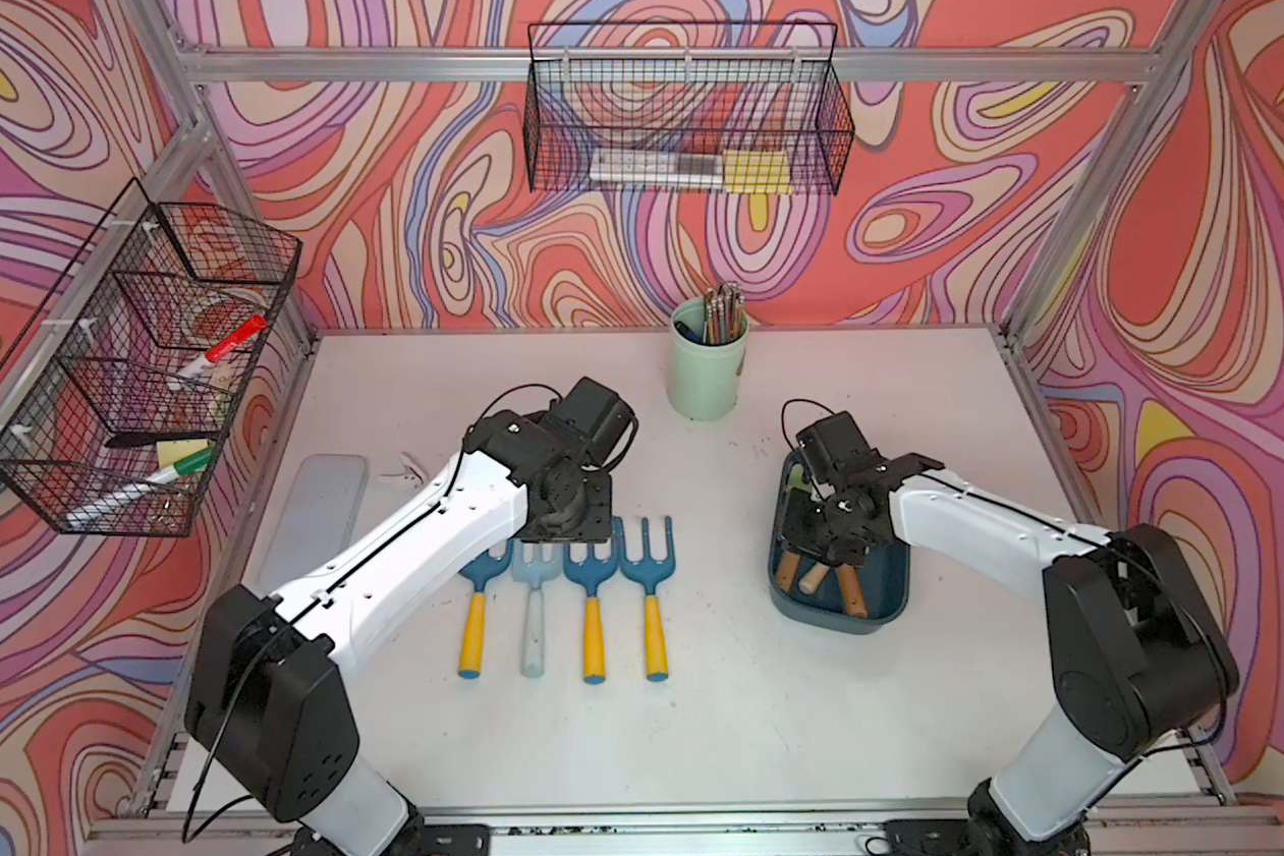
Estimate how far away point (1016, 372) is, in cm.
122.5
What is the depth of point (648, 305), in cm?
124.2
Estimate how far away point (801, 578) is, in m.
0.934
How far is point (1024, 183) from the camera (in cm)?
106.6
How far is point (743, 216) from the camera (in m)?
1.116
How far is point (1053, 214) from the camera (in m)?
1.102
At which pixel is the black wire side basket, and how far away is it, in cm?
(108, 416), 75.2 cm
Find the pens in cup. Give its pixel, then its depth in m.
(723, 305), 1.011 m
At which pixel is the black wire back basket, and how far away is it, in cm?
(674, 108), 98.3 cm
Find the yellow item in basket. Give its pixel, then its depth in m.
(771, 168), 0.936 m
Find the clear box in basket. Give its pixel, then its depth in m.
(638, 168), 0.835 m
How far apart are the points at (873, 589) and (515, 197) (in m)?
0.724
